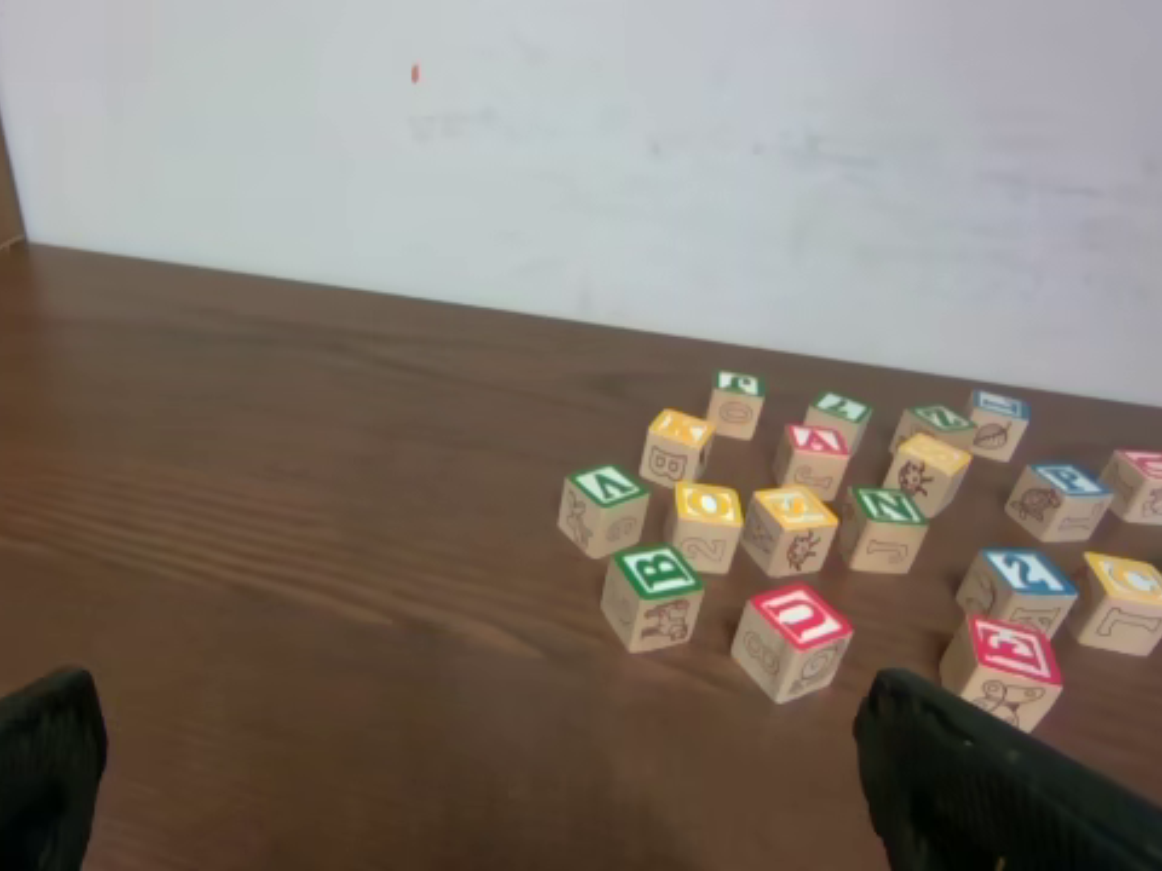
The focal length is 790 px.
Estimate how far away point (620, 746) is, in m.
0.287
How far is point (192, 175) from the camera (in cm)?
63.1
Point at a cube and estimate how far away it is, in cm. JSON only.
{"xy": [795, 630], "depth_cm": 30.0}
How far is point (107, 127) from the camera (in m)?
0.625
